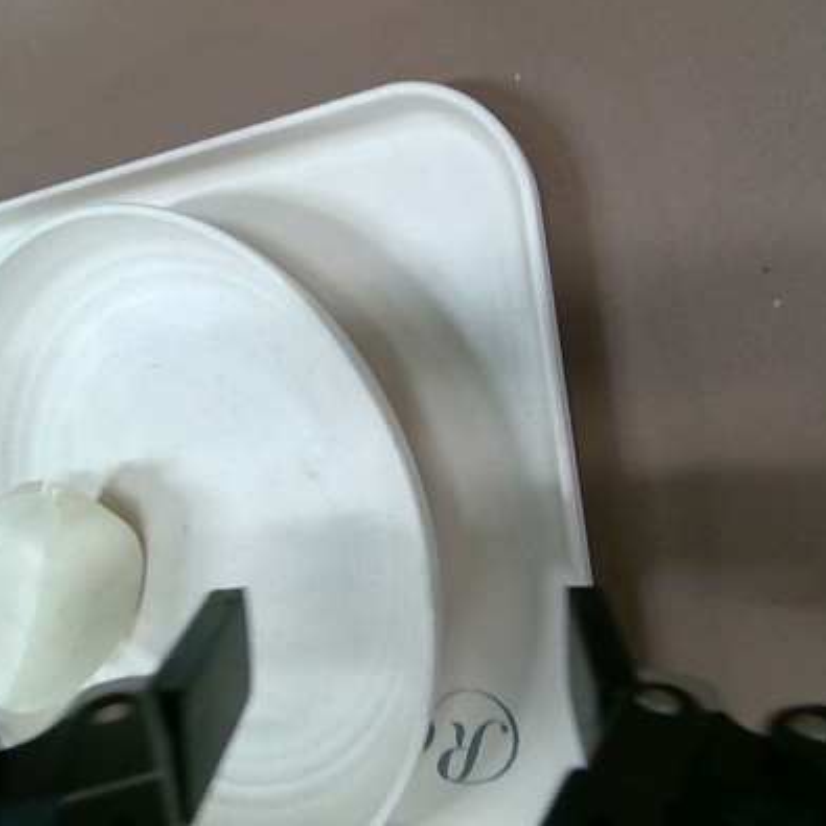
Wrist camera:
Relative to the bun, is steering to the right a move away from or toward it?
Away from
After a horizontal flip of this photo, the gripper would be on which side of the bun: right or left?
Left
